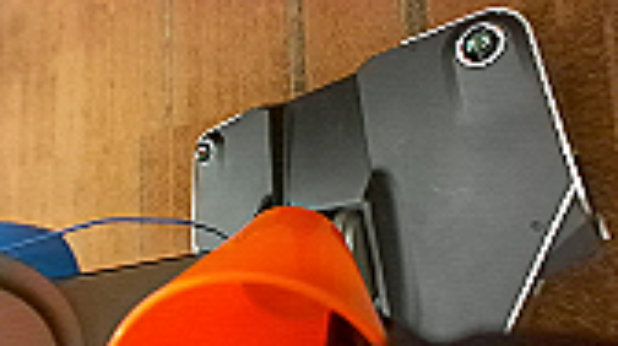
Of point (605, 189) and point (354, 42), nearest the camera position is point (605, 189).
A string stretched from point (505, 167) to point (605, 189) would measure 0.323 m.
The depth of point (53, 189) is 1.756 m.
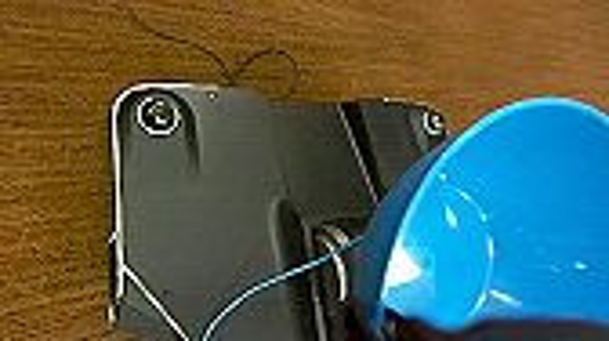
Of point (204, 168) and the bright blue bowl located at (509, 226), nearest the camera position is the bright blue bowl located at (509, 226).
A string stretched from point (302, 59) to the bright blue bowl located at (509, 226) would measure 0.672 m.
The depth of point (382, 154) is 0.627 m.
